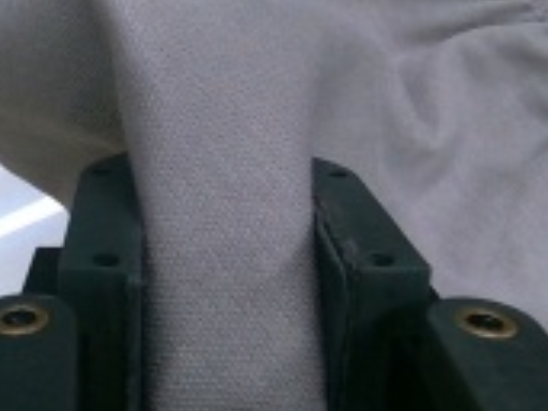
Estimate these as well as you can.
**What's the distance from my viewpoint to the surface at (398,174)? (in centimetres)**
16.4 cm

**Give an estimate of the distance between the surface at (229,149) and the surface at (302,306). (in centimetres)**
2.2 cm

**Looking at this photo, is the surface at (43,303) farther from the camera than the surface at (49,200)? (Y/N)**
N

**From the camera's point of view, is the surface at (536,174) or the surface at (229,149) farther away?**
the surface at (536,174)

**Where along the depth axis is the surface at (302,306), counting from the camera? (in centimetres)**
8.7 cm

